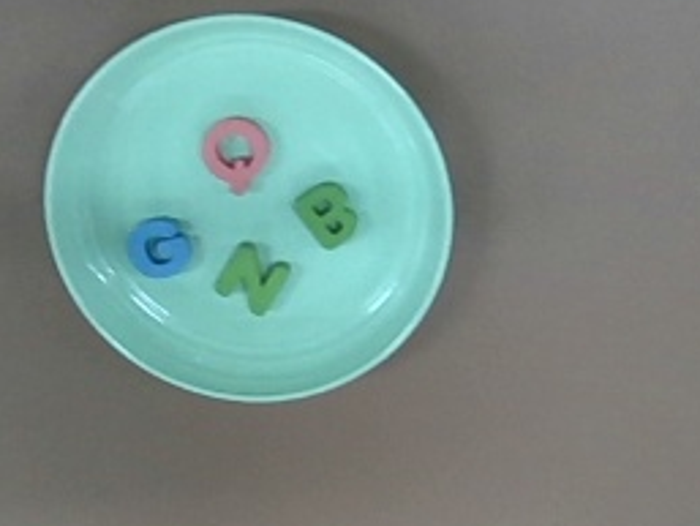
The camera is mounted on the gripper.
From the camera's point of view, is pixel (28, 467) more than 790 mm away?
No.
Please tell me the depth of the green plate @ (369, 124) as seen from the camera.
Approximately 517 mm.
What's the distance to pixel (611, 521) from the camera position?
Approximately 594 mm.
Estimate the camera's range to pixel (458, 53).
Approximately 507 mm.
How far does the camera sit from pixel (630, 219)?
Approximately 530 mm.
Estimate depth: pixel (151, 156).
Approximately 532 mm.
